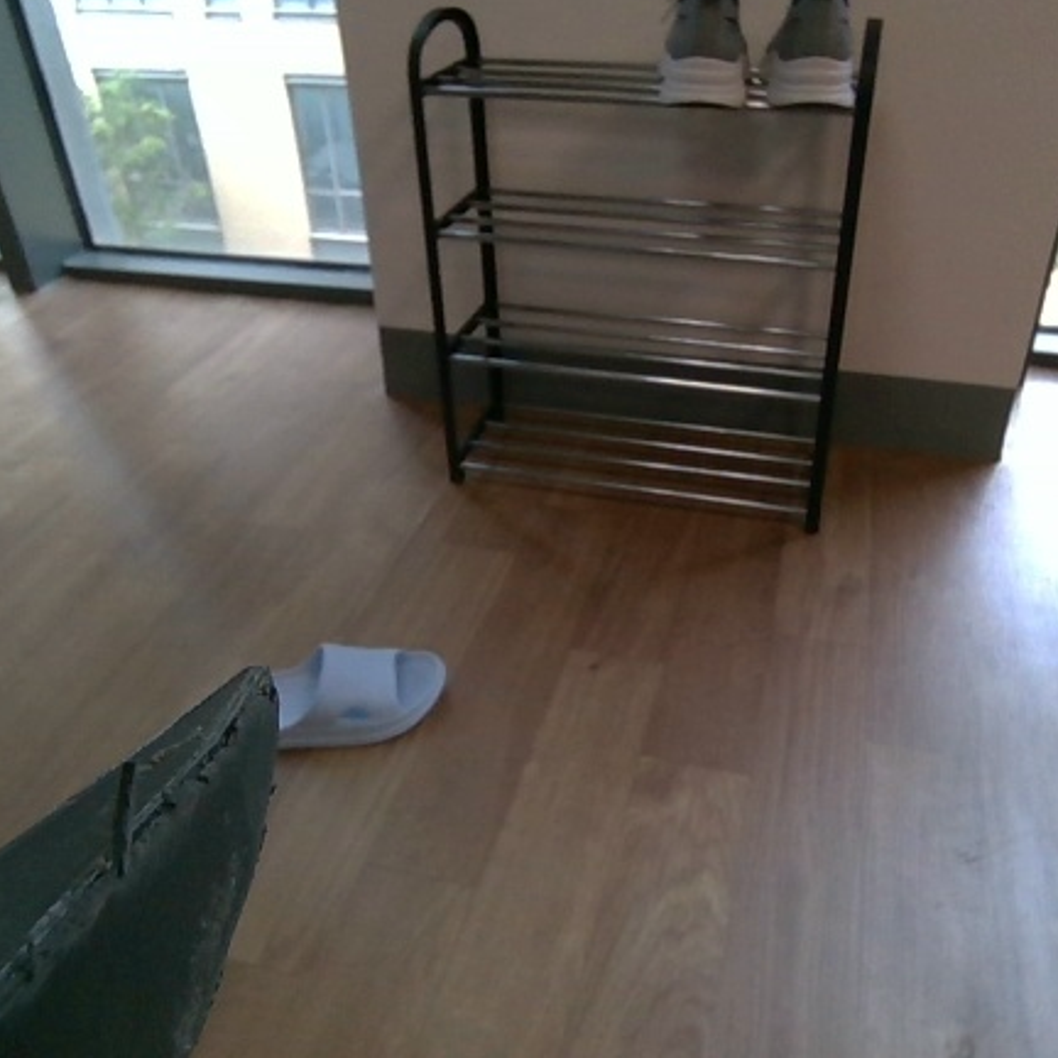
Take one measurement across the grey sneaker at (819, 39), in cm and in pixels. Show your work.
True size ≈ 7.6 cm
Edges: (772, 39), (851, 39)
Apparent size = 851 - 772 = 79 px
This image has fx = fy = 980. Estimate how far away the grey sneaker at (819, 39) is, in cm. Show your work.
Distance = focal length * true size / apparent size = 980 * 7.6 / 79 = 94.3 cm
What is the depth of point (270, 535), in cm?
111.9
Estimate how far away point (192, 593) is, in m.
1.027
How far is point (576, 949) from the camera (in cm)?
70.0
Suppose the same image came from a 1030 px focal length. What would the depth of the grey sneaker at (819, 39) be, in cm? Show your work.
Distance = focal length * true size / apparent size = 1030 * 7.6 / 79 = 99.1 cm
